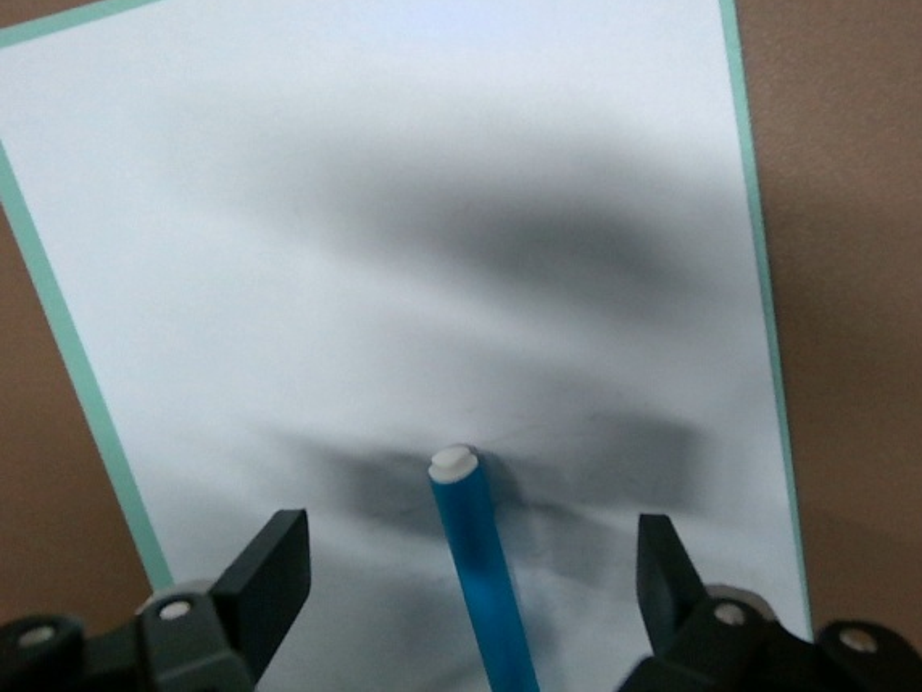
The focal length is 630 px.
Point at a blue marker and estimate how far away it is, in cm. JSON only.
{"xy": [463, 505], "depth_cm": 18.4}
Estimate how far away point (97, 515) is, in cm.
21.8
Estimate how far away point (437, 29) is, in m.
0.17
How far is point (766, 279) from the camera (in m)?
0.17
